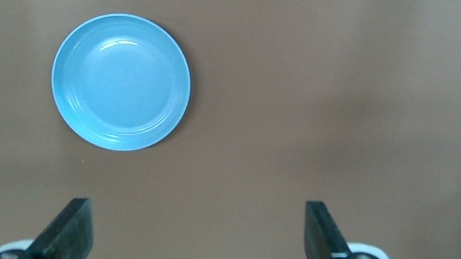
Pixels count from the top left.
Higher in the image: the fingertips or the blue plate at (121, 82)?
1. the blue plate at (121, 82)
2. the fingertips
1.
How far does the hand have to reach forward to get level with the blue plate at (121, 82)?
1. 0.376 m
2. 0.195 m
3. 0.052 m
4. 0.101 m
1.
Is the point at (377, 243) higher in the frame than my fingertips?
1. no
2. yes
1.
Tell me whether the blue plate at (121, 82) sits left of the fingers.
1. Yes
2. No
1.
